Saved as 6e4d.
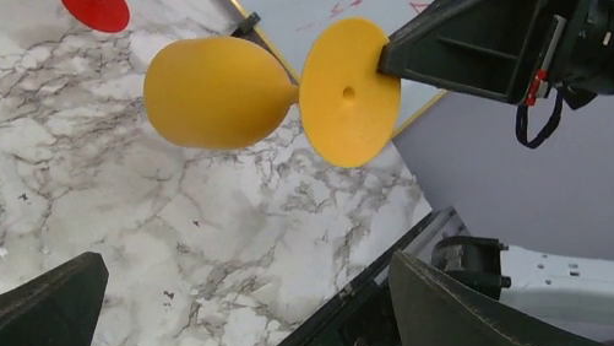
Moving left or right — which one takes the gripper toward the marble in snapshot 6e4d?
left
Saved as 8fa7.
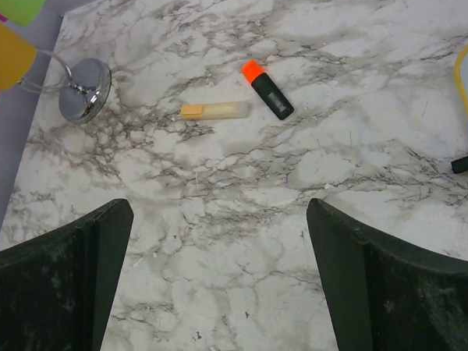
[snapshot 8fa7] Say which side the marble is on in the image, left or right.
right
